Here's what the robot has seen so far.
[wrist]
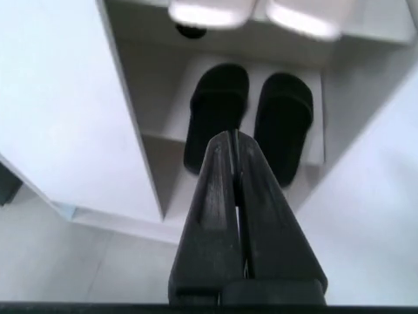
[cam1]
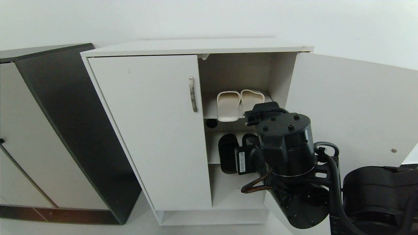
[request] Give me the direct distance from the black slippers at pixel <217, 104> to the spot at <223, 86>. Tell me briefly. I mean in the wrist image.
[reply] Estimated: 0.030 m.
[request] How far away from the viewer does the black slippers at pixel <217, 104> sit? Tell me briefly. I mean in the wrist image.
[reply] Depth: 0.470 m.
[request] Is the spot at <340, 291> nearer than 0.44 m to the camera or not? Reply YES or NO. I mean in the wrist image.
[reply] NO
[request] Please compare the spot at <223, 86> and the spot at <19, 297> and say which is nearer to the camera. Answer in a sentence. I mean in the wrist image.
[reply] That's the spot at <223, 86>.
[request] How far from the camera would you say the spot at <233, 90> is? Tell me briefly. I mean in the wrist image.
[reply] 0.467 m from the camera.
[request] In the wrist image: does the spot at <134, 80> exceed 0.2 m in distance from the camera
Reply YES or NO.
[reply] YES
